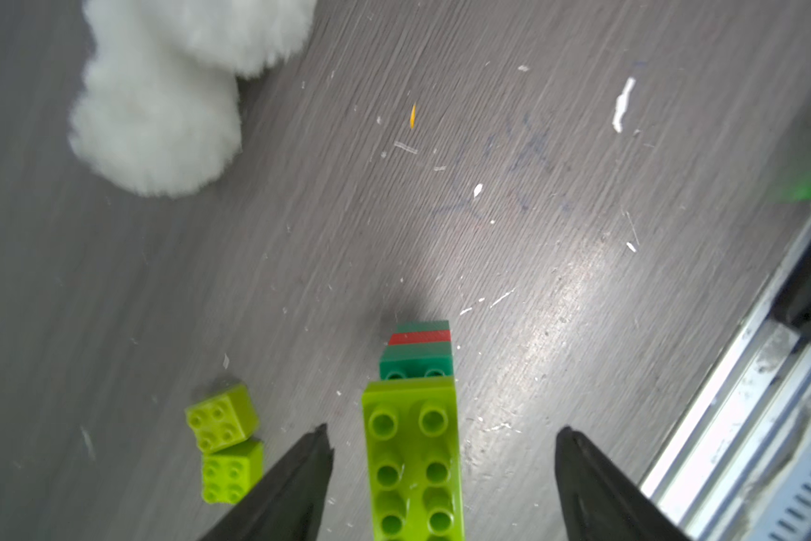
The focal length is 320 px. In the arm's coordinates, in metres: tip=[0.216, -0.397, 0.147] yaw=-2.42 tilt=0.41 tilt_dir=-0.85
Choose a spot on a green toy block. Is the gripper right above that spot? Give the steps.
Green toy block: pixel (414, 471)
Spot straight below the gripper: (436, 439)
Gap right in the image ~ -0.007 m
Gap up in the image ~ -0.011 m
Image right, in the arm's axes = (cos(yaw), sin(yaw)) = (cos(-2.42), sin(-2.42)) = (-0.751, -0.661)
Image up, in the arm's axes = (-sin(yaw), cos(yaw)) = (0.661, -0.751)
Move = gap right * image right + gap up * image up = -0.007 * (-0.751, -0.661) + (-0.011) * (0.661, -0.751) = (-0.002, 0.013) m
New position = tip + move = (0.216, -0.397) + (-0.002, 0.013) = (0.214, -0.384) m
Length of the move = sqrt((-0.002)**2 + 0.013**2) = 0.013 m
Lined up (within 0.02 m)? 0.013 < 0.02, so yes
